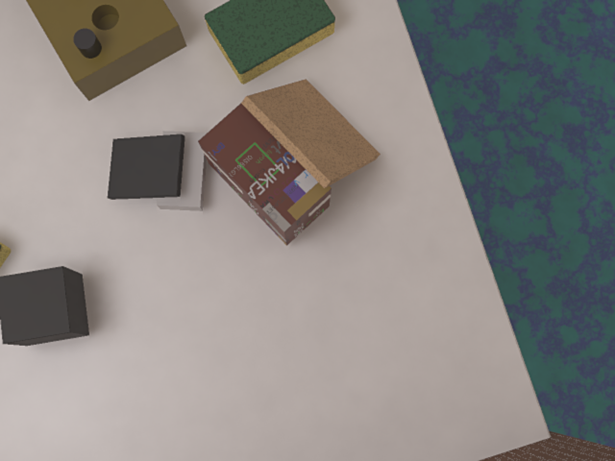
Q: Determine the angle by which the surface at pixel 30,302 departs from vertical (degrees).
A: about 90 degrees
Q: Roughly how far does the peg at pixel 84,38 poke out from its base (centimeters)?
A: about 2 cm
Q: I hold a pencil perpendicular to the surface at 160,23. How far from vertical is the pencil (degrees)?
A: about 0 degrees
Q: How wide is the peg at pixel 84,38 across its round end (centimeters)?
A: about 2 cm
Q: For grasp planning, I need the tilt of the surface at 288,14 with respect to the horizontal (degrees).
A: about 0 degrees
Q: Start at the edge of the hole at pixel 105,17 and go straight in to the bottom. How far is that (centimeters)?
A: about 2 cm
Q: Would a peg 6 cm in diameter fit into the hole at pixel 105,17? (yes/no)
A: no
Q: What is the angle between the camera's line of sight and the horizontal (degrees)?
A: about 80 degrees
